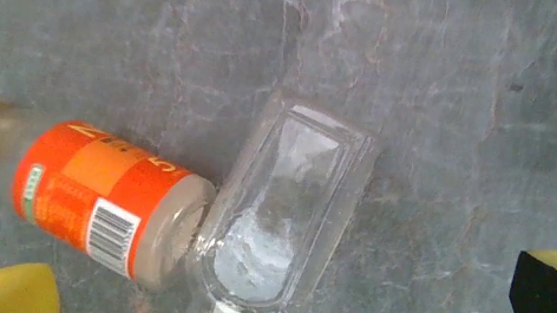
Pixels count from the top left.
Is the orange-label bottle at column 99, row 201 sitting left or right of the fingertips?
left

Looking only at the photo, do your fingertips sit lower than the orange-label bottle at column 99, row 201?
yes

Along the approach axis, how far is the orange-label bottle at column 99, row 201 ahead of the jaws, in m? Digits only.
0.099

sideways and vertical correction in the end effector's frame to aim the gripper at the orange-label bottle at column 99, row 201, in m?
0.083 to the left, 0.060 down

